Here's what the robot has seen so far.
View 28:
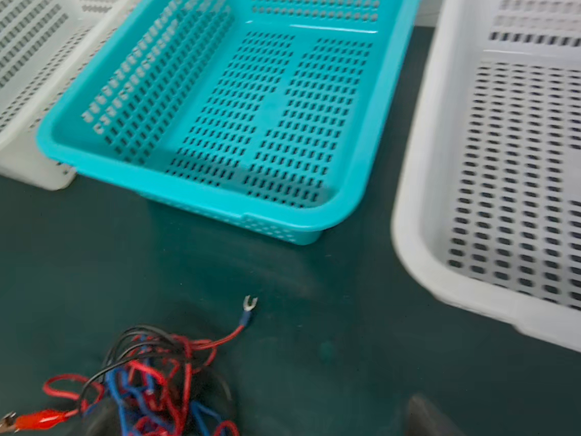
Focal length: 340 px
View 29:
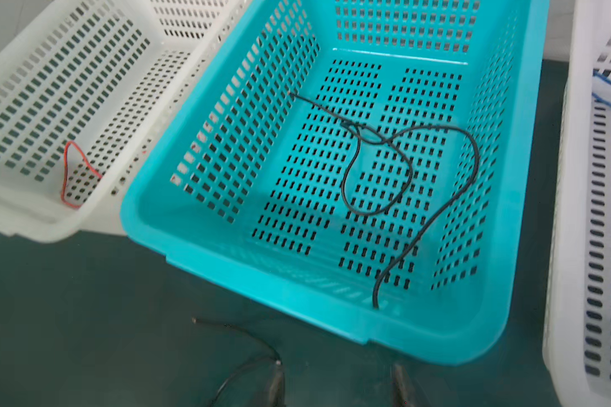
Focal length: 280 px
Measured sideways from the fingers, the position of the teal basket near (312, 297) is 12 mm to the left.
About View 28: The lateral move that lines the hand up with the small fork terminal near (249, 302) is 8 mm to the left.
